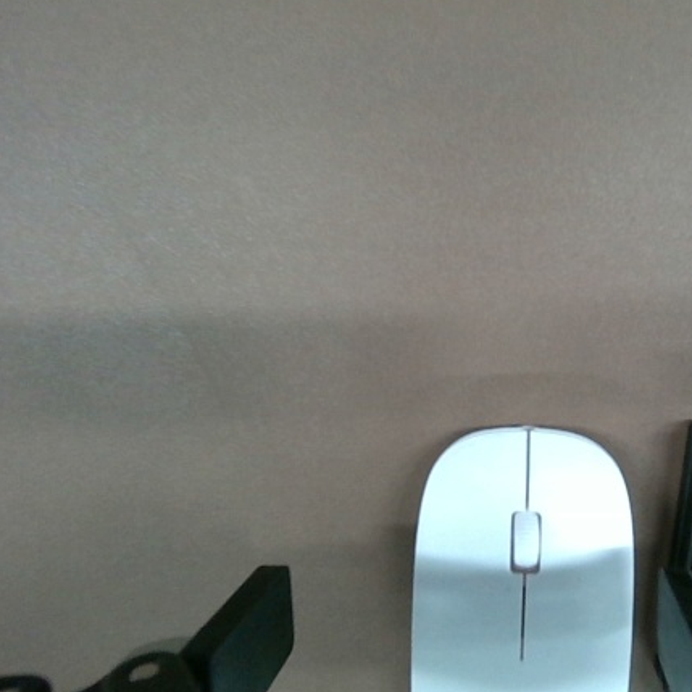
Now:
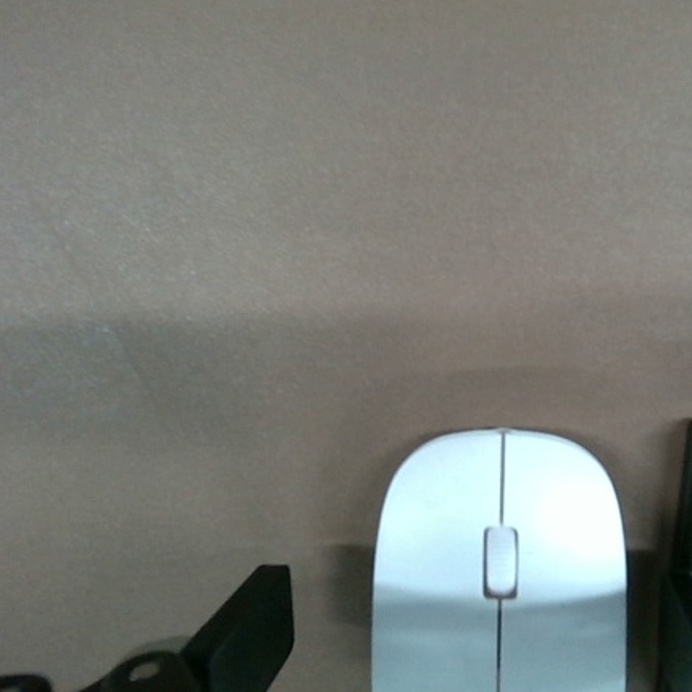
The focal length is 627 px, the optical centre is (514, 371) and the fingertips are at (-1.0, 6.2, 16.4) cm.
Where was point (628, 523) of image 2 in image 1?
[635, 512]
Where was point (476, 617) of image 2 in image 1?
[504, 588]
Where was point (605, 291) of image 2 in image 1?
[619, 307]
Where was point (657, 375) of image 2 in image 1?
[662, 381]
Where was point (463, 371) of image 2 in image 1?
[493, 376]
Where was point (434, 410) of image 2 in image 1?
[466, 409]
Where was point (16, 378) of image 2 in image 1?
[99, 375]
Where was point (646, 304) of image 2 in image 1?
[654, 319]
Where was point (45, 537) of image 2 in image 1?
[120, 516]
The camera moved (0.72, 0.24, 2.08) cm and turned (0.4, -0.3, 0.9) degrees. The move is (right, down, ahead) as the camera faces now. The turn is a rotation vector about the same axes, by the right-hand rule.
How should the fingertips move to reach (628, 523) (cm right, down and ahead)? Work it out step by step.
In image 1: (635, 512)
Lens distortion: small
Without the rotation = (635, 512) rotated by (-0.4, 0.3, -0.9) degrees = (641, 515)
Parallax in x = 641 - 628 = 13 px
Pixels from centre = 641 - 514 = 127 px
Depth = (focal length × move right - pixels from centre × move ahead) / parallax = (627 × 0.72 - 127 × 2.08) / 13 = (451.44 - 264.16) / 13 = 187.28 / 13 = 14.4 cm
Right of the camera = (x - centre x) × depth / focal length = (628 - 514) × 14.4 / 627 = 2.6 cm
Down from the camera = (y - centre y) × depth / focal length = (523 - 371) × 14.4 / 627 = 3.5 cm
From the fingertips = (right, down, depth) - fingertips = (2.6, 3.5, 14.4) - (-1.0, 6.2, 16.4) = (3.6, -2.7, -2.0) cm
Would the fingertips close on that exact spot? no
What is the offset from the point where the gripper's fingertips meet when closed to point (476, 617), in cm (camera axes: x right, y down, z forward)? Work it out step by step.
In image 1: (504, 588)
Lens distortion: small
Without the rotation = (504, 588) rotated by (-0.4, 0.3, -0.9) degrees = (511, 593)
Parallax in x = 511 - 476 = 35 px
Pixels from centre = 511 - 514 = -3 px
Depth = (focal length × move right - pixels from centre × move ahead) / parallax = (627 × 0.72 - (-3) × 2.08) / 35 = (451.44 - (-6.24)) / 35 = 457.68 / 35 = 13.1 cm
Right of the camera = (x - centre x) × depth / focal length = (476 - 514) × 13.1 / 627 = -0.8 cm
Down from the camera = (y - centre y) × depth / focal length = (617 - 371) × 13.1 / 627 = 5.1 cm
From the fingertips = (right, down, depth) - fingertips = (-0.8, 5.1, 13.1) - (-1.0, 6.2, 16.4) = (0.2, -1.1, -3.3) cm
Would the fingertips close on that exact spot? maybe
